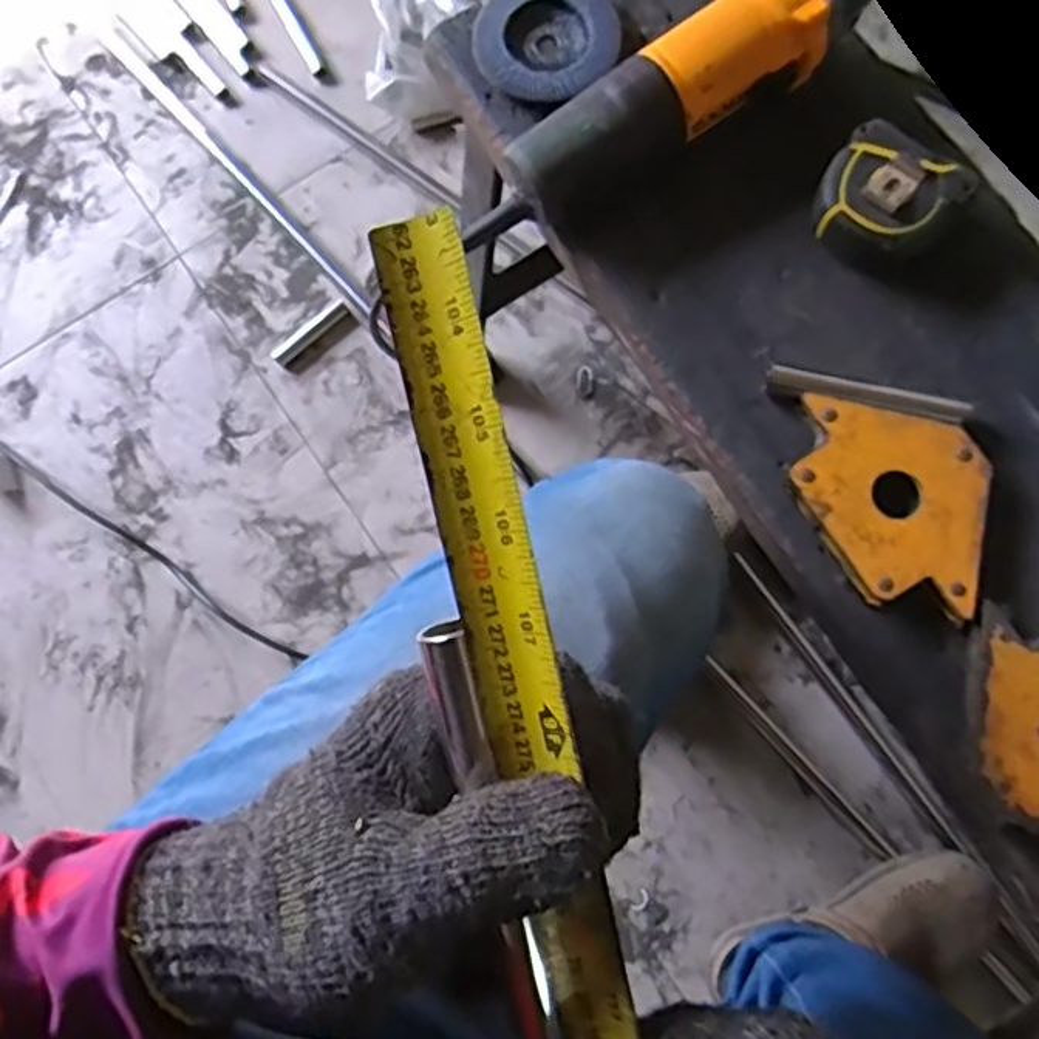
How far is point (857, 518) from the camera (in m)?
0.494
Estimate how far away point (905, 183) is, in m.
0.515
